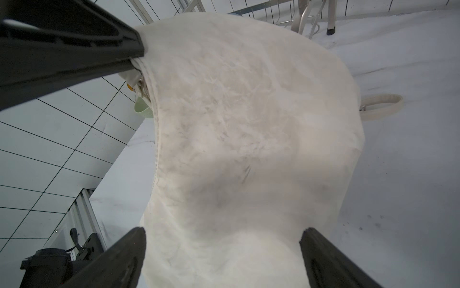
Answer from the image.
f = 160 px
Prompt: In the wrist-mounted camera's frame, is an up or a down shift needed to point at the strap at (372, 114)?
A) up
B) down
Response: A

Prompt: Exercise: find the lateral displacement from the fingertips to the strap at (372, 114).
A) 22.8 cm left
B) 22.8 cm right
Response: B

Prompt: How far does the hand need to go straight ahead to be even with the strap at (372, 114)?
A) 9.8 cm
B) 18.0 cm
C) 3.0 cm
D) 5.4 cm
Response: B

